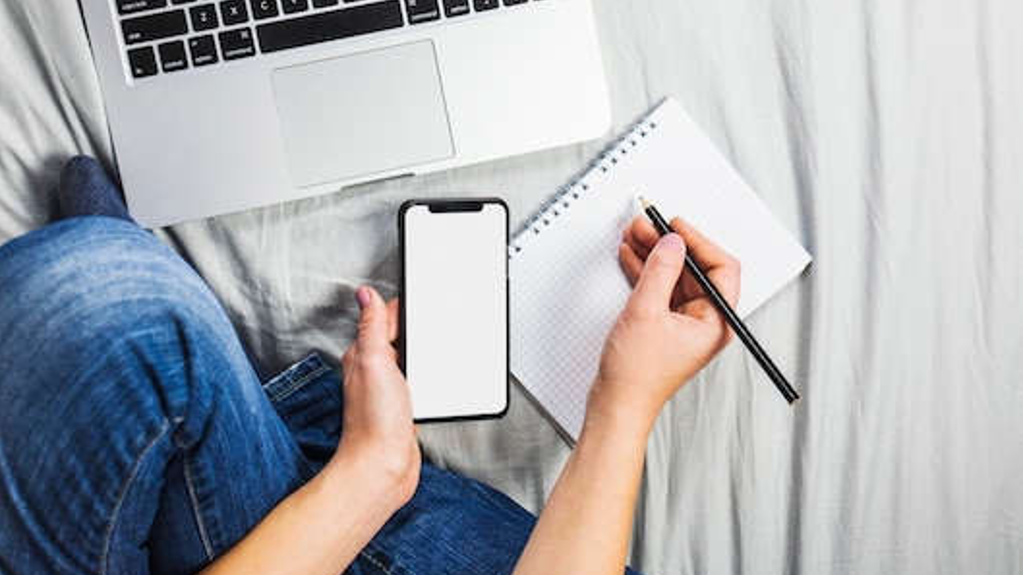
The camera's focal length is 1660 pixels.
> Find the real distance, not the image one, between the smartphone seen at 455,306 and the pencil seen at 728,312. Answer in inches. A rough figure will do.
7
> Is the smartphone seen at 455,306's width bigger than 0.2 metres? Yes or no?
No
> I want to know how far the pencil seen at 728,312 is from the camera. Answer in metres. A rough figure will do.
1.04
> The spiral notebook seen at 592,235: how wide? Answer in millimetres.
143
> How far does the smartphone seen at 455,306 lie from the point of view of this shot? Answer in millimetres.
1078
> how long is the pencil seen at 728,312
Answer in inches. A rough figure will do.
6
